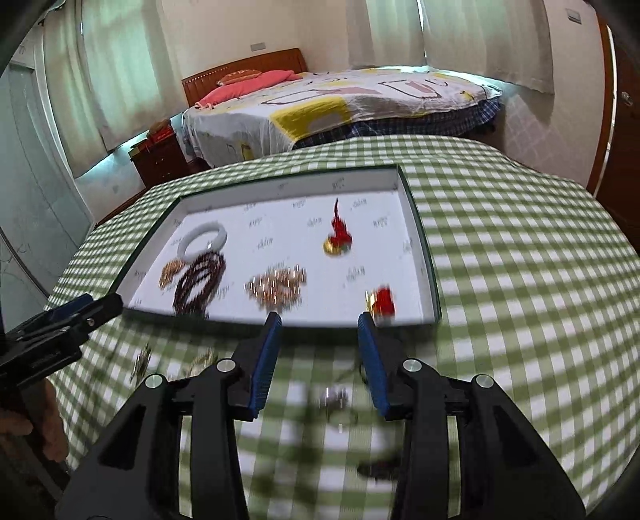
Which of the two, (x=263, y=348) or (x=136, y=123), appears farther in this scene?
(x=136, y=123)

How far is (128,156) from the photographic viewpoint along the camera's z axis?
1697mm

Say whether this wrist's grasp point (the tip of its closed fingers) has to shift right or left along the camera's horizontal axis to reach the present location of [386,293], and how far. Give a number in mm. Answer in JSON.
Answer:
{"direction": "right", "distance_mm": 47}

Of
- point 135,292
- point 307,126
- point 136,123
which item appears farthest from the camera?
point 136,123

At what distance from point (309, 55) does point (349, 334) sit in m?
2.985

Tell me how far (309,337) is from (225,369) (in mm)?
89

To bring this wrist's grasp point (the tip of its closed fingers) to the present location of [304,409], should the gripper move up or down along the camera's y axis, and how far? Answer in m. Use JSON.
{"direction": "down", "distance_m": 0.063}

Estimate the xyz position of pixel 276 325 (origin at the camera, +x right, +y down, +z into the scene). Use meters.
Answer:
(-0.020, 0.030, 0.107)

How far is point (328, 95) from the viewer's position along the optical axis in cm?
59.7

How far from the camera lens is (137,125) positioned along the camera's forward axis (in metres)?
1.560

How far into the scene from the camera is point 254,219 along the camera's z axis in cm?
30.0

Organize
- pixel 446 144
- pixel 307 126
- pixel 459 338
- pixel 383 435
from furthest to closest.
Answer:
pixel 307 126
pixel 446 144
pixel 459 338
pixel 383 435

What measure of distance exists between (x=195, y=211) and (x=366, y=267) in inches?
11.36

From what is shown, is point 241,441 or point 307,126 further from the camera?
point 307,126

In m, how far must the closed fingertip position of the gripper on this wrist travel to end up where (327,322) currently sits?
0.055

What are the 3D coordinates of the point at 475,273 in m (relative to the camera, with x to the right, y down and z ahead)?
(0.138, 0.013, 0.188)

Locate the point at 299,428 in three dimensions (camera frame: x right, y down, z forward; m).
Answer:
(-0.014, 0.109, 0.130)

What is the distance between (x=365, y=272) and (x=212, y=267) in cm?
15.3

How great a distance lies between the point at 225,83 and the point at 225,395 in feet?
8.003

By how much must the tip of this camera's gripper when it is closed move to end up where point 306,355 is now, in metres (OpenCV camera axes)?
(-0.011, 0.033, 0.039)

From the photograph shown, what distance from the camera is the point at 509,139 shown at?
3.549 feet

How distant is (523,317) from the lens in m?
0.146

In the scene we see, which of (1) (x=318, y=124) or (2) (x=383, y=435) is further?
(1) (x=318, y=124)

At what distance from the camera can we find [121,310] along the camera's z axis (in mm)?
143

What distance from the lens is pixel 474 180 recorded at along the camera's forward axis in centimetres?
29.0

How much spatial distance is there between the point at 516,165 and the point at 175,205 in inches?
25.76

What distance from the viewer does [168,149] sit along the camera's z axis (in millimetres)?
1677
